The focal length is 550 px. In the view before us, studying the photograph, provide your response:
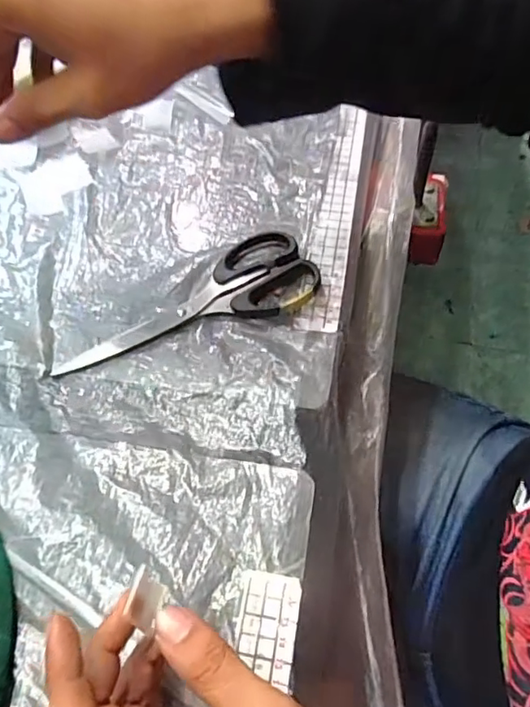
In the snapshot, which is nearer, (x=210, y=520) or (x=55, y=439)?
(x=210, y=520)

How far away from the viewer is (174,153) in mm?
513

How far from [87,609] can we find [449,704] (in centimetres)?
32.5

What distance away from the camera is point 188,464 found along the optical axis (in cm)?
34.8

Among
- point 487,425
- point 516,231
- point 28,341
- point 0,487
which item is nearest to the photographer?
point 0,487

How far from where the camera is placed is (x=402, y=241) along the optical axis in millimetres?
466

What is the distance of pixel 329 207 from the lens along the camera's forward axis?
46.2 cm

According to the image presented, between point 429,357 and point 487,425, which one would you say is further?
point 429,357

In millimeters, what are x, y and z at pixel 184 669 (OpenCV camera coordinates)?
(-33, 131, 226)

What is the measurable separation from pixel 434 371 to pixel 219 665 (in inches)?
47.67

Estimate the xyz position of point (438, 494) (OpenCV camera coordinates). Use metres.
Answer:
(0.162, 0.132, 0.509)

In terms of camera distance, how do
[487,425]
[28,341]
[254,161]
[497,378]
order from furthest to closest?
[497,378] → [487,425] → [254,161] → [28,341]

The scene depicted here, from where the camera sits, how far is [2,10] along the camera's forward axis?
254mm

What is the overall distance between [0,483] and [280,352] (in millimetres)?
203

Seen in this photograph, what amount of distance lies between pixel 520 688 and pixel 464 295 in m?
1.237

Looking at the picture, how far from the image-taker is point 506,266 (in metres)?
1.489

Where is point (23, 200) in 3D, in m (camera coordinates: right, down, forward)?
(-0.214, -0.136, 0.485)

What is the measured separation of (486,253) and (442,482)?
135.5 cm

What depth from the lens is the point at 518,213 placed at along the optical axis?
1630 millimetres

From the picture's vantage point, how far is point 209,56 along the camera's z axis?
284mm

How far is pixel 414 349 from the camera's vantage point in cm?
138.6

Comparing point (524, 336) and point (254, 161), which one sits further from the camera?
point (524, 336)

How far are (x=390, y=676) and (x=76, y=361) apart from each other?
29.3 cm
